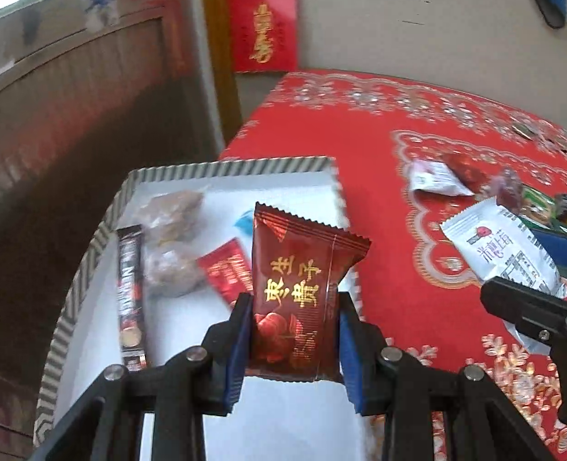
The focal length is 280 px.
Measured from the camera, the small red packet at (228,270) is 19.5 cm away.
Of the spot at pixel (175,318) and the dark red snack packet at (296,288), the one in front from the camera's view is the dark red snack packet at (296,288).
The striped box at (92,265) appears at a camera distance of 20.6 cm.
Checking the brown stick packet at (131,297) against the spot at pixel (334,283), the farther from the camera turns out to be the brown stick packet at (131,297).
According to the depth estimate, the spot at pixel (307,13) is 52.4 cm from the camera.
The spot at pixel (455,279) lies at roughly 21.0 cm from the camera.
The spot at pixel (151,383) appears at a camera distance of 6.8 cm.
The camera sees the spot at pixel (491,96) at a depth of 53.3 cm.
